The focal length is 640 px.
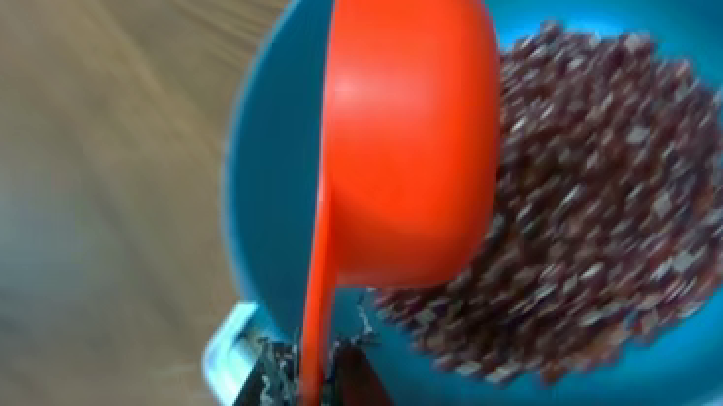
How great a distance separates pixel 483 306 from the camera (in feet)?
0.66

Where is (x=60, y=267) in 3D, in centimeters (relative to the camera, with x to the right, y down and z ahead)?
(-17.8, 3.8, 37.3)

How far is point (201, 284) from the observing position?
0.32 metres

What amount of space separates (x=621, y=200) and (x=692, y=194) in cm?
1.9

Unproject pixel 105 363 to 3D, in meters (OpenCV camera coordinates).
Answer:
(-0.131, 0.082, 0.329)

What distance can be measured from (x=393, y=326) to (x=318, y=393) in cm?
13.4

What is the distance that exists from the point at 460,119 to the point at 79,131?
1.234 ft

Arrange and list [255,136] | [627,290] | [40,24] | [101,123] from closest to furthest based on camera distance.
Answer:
[627,290] < [255,136] < [101,123] < [40,24]

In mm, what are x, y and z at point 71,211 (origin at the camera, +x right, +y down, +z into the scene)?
(-179, 5, 387)

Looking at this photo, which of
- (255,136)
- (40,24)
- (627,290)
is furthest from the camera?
(40,24)

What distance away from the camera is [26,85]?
1.541ft

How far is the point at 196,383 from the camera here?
30.0 centimetres

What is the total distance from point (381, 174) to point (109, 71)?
0.38 m

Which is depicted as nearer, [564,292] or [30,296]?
[564,292]

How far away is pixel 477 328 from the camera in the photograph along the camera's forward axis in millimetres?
201

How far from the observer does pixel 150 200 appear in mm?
360

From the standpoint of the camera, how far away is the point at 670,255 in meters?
0.19

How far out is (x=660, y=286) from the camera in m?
0.18

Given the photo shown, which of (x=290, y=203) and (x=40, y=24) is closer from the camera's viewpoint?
(x=290, y=203)

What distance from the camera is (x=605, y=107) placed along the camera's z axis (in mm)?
207

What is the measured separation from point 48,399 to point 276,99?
0.23 m

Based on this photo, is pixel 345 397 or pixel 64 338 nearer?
pixel 345 397

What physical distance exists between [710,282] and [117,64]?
37.8 centimetres
